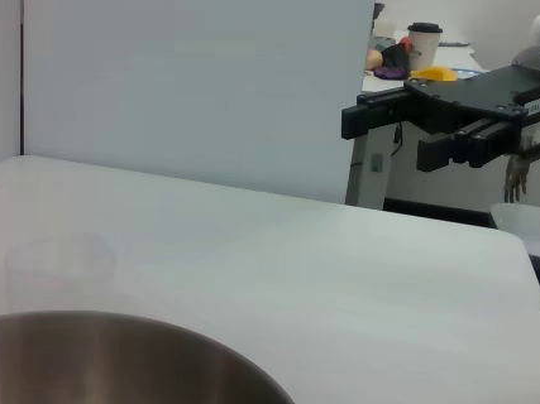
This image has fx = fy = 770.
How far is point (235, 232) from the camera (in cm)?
77.1
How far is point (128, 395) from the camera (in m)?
0.41
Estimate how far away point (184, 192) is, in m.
0.87
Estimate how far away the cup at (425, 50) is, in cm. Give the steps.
Physical size ≈ 11.0 cm
Opposite edges: (425, 23), (425, 67)
Size in pixels = 67 − 23 = 44 px
Depth = focal length × physical size / size in pixels = 770 × 11.0 / 44 = 192.5 cm
